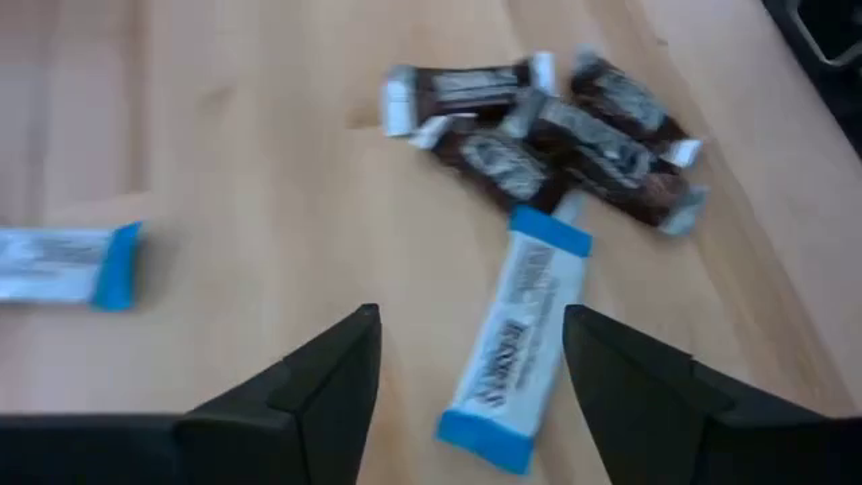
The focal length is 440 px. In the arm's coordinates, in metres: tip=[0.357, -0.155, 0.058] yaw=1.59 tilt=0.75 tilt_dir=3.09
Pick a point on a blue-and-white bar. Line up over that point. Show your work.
Blue-and-white bar: pixel (519, 336)
Going straight down, the gripper lands at: (452, 358)
Offset right in the picture ≈ 0.023 m
Offset up in the picture ≈ 0.007 m
Picture right, in the arm's axes = (cos(yaw), sin(yaw)) = (cos(1.59), sin(1.59)) = (-0.019, 1.000)
Picture up, in the arm's axes = (-sin(yaw), cos(yaw)) = (-1.000, -0.019)
Move = offset right · picture right + offset up · picture up = 0.023 · (-0.019, 1.000) + 0.007 · (-1.000, -0.019) = (-0.007, 0.023) m
Target = tip + move = (0.357, -0.155) + (-0.007, 0.023) = (0.350, -0.132) m
Distance to move = √((-0.007)² + 0.023²) = 0.024 m
Lined up already (within 0.02 m)? 0.024 ≥ 0.02, so no
